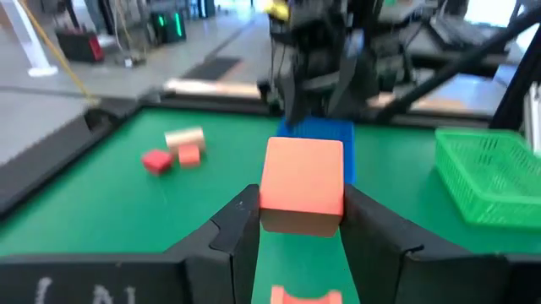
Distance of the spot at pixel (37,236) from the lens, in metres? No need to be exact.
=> 0.32 m.
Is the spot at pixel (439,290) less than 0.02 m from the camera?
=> no
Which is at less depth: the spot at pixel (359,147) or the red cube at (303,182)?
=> Pretty sure it's the red cube at (303,182).
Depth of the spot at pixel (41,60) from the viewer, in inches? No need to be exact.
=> 121 in or so.
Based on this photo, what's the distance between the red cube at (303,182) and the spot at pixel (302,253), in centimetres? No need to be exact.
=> Estimated: 23 cm.
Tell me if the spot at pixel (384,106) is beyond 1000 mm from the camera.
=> no
